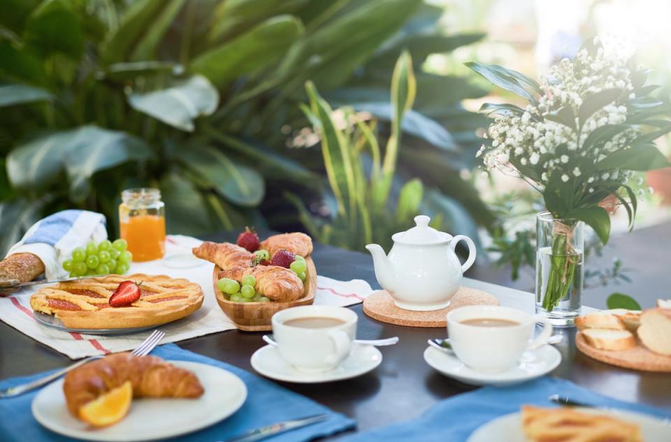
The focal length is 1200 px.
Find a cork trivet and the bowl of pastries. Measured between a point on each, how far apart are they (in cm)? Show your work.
Cork trivet: pixel (422, 319), depth ≈ 159.3 cm
Bowl of pastries: pixel (261, 276), depth ≈ 160.4 cm
Offset across the image ≈ 22.1 cm
Depth offset = 160.4 − 159.3 = 1.1 cm
Total distance = √(offset across the image² + depth offset²) = √(22.1² + 1.1²) = 22.1 cm
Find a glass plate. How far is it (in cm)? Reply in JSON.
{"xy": [62, 328], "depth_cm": 156.2}
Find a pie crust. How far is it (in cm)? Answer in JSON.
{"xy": [104, 315], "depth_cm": 153.5}
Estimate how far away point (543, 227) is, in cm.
160.3
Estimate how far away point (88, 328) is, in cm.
154.5
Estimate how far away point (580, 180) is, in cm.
155.6
